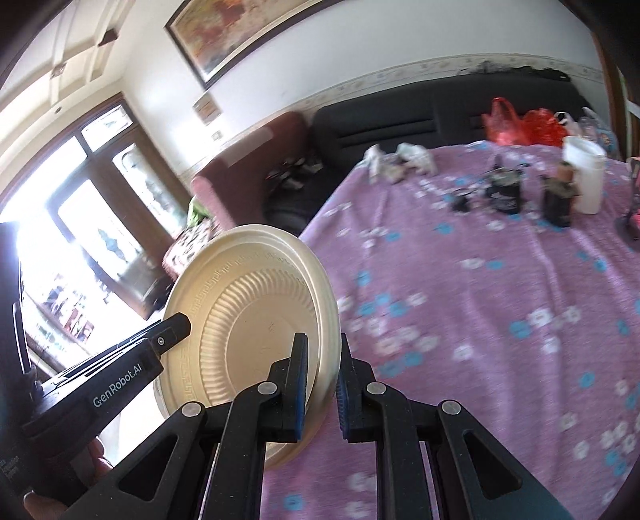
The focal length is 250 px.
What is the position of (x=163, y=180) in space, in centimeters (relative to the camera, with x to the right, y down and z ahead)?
(-198.8, -125.6, 258.8)

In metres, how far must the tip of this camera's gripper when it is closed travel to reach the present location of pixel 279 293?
0.047

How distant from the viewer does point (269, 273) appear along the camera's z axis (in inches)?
6.24

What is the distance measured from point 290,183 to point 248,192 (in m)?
0.240

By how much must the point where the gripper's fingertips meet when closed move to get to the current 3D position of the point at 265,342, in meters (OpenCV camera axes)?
(-0.035, 0.008, 0.031)

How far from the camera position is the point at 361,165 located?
1.989 feet

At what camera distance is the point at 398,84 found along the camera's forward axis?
1.136m

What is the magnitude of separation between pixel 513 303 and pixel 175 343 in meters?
0.322

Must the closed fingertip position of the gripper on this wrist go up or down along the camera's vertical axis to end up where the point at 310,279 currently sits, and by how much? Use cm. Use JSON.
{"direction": "up", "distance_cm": 3.5}

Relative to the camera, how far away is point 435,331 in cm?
23.8

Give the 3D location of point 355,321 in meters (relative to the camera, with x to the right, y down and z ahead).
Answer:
(0.049, 0.055, 0.297)

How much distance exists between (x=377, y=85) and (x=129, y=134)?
9.753ft

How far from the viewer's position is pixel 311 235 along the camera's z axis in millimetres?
462

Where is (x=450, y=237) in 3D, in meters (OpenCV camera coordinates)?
(0.195, -0.056, 0.316)

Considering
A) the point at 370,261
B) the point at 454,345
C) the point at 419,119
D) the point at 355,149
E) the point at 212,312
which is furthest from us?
the point at 355,149

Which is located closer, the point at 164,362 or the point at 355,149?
the point at 164,362

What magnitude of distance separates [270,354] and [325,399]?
7.9 centimetres

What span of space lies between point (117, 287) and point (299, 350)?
10.304 ft

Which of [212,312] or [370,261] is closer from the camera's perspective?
[212,312]

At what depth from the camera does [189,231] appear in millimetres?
2396

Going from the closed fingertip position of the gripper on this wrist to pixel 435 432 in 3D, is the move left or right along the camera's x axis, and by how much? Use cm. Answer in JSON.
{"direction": "right", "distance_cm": 3.6}

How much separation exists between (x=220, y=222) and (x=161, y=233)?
1904 millimetres

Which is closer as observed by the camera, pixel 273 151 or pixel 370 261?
pixel 370 261

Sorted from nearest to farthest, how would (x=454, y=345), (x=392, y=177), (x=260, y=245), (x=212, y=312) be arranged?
(x=260, y=245), (x=212, y=312), (x=454, y=345), (x=392, y=177)

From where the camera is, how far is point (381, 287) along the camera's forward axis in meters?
0.313

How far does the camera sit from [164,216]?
2.686 metres

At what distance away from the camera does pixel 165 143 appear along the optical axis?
7.854 ft
